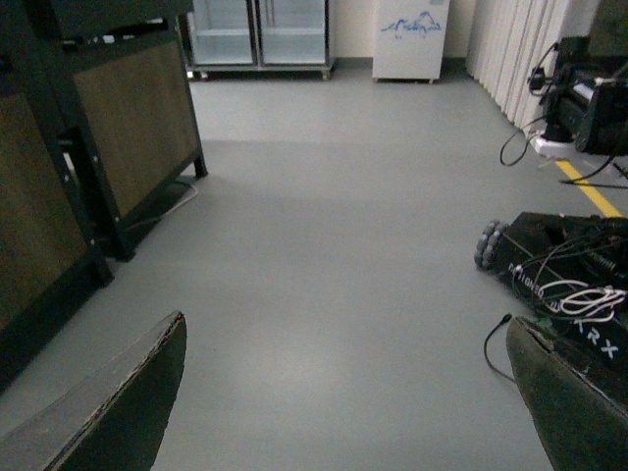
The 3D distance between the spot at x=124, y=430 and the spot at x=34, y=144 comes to 106 centimetres.
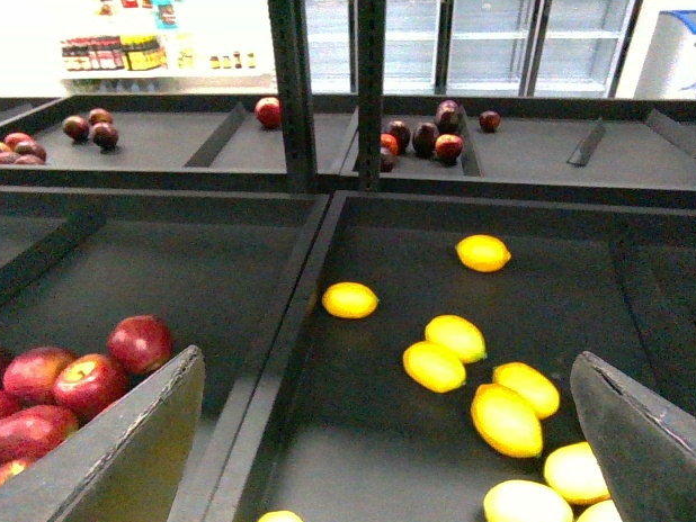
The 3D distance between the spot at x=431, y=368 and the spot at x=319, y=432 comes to 16 centimetres.
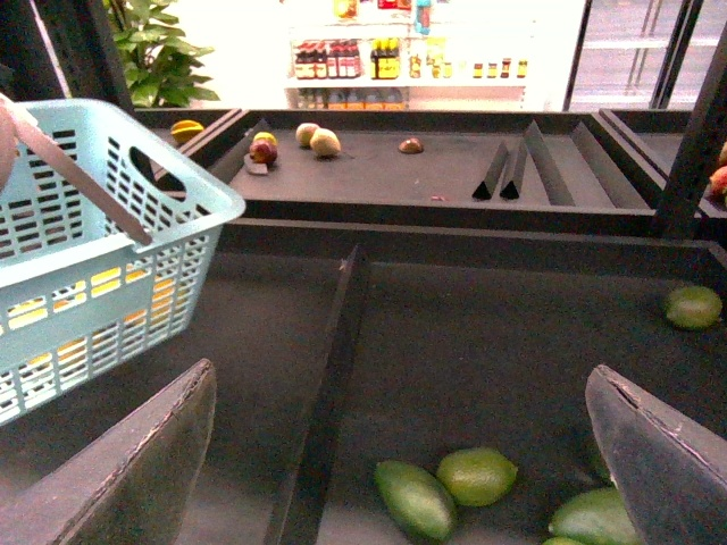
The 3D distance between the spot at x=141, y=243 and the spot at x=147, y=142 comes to 18 centimetres.
